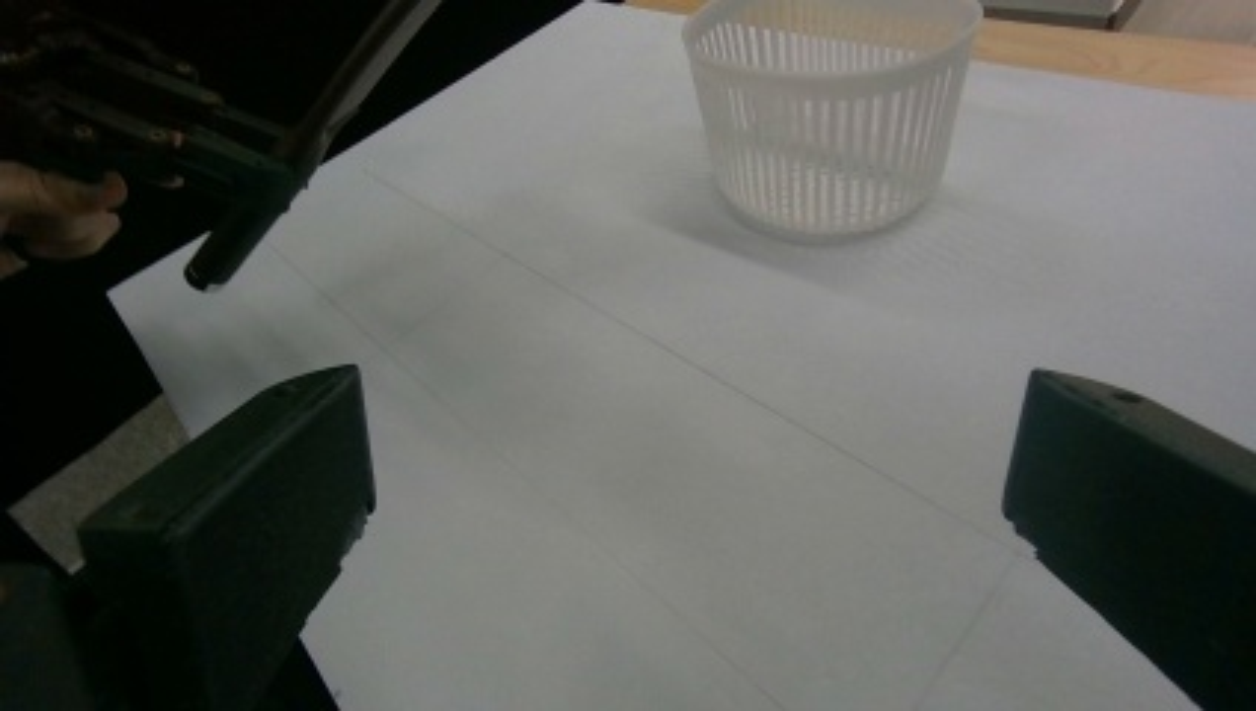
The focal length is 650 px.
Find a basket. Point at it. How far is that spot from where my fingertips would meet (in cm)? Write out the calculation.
Where the fingertips would meet: pixel (677, 392), depth ≈ 11.2 cm
Basket: pixel (860, 102), depth ≈ 27.4 cm
Ahead = object depth - fingertip depth = 27.4 - 11.2 = 16.2 cm
Right of the fingertips ≈ 9.1 cm
Down from the fingertips ≈ -11.4 cm
Total distance = √(ahead² + right² + down²) = √(16.2² + 9.1² + (-11.4)²) = 21.8 cm
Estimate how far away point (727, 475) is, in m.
0.265
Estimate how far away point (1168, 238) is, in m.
0.291
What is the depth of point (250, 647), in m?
0.064
